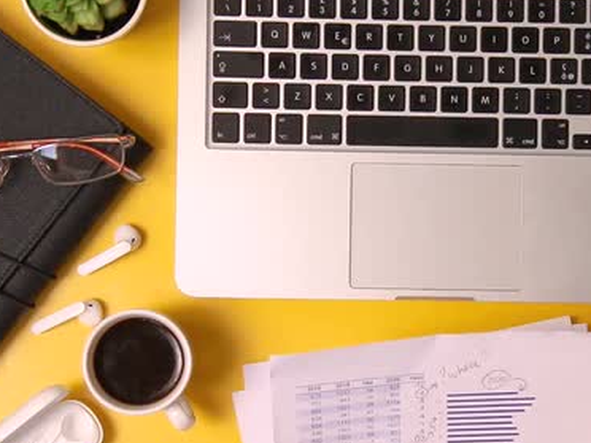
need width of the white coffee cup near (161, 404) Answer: 63 mm.
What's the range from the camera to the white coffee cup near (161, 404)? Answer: 796 mm.
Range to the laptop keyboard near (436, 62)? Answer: 810 mm.
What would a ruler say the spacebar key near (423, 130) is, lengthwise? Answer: 91 mm.
